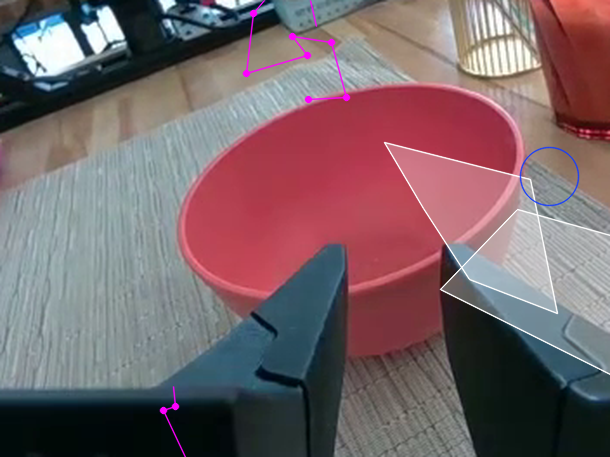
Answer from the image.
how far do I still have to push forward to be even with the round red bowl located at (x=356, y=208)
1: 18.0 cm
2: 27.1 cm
1
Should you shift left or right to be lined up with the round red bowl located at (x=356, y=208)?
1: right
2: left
2
